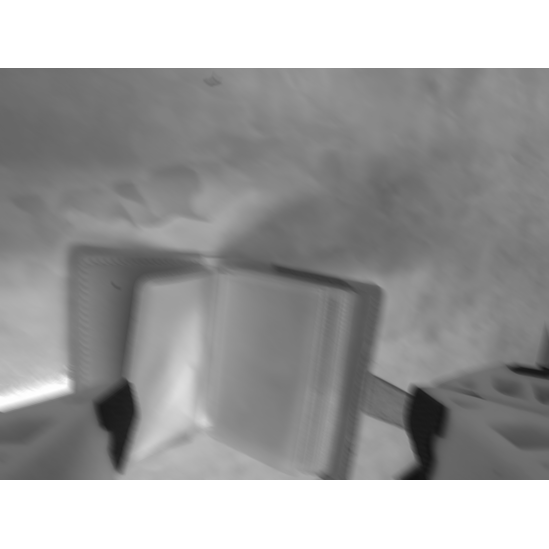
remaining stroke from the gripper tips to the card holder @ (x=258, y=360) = 5.8 centimetres
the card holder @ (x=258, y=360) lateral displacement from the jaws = 0.7 centimetres to the left
